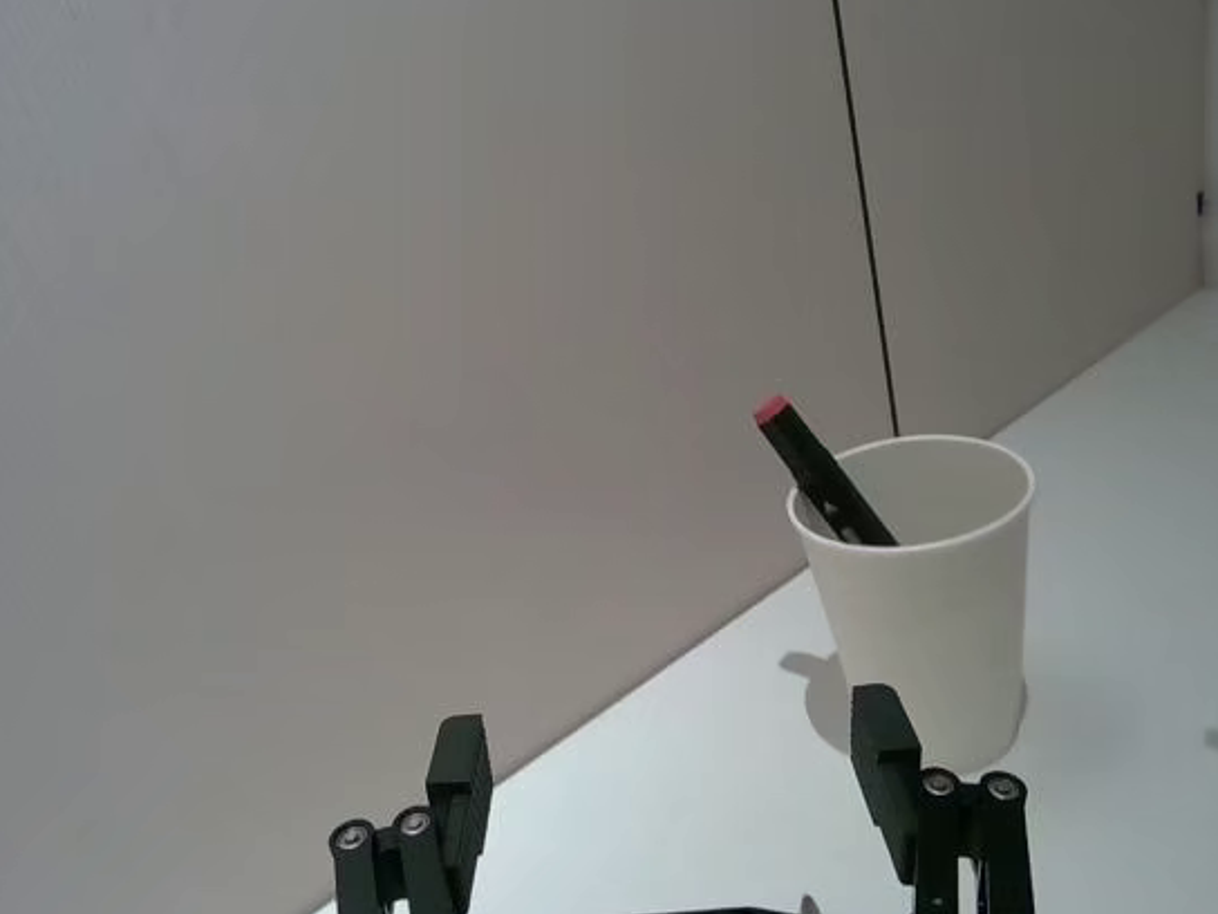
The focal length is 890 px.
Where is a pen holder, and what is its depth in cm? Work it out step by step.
Pixel: (923, 612)
Edge pixels: (820, 598), (1024, 606)
Apparent size = sqrt((1024 - 820)**2 + (606 - 598)**2) = 204 px
Real size ~ 7.3 cm
Depth = focal length * real size / apparent size = 890 * 7.3 / 204 = 31.8 cm
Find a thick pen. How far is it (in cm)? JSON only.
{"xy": [822, 482], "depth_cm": 34.7}
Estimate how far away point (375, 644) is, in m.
0.36
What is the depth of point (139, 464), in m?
0.30
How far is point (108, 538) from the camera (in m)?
0.30
